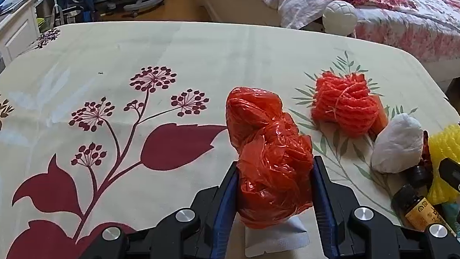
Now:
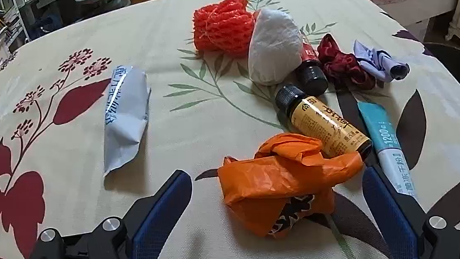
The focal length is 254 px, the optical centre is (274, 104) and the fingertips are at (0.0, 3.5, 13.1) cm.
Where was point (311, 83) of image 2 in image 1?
[418, 182]
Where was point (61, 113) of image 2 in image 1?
[152, 154]
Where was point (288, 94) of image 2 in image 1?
[409, 194]
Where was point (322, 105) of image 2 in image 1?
[430, 207]
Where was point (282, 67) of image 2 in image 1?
[404, 166]
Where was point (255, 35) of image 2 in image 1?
[392, 135]
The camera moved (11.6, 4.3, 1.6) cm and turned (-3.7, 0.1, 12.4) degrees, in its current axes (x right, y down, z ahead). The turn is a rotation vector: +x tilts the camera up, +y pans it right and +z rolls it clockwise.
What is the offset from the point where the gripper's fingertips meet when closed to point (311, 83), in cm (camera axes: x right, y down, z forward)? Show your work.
Match in image 1: (418, 182)
Lens distortion: too large to triangulate
Depth ≈ 18.5 cm
Right of the camera = (x - centre x) × depth / focal length = (311 - 274) × 18.5 / 254 = 2.7 cm
Down from the camera = (y - centre y) × depth / focal length = (83 - 104) × 18.5 / 254 = -1.5 cm
Offset = (right, down, depth) - fingertips = (2.7, -1.5, 18.5) - (0.0, 3.5, 13.1) = (2.7, -5.0, 5.4) cm
Would the fingertips close on that exact spot? no
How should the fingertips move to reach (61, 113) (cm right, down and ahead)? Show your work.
Match in image 1: (152, 154)
Lens distortion: too large to triangulate
Depth ≈ 18.2 cm
Right of the camera ≈ -20.8 cm
Down from the camera ≈ 0.9 cm
Offset = (right, down, depth) - fingertips = (-20.8, 0.9, 18.2) - (0.0, 3.5, 13.1) = (-20.8, -2.6, 5.1) cm
Would the fingertips close on that exact spot? no
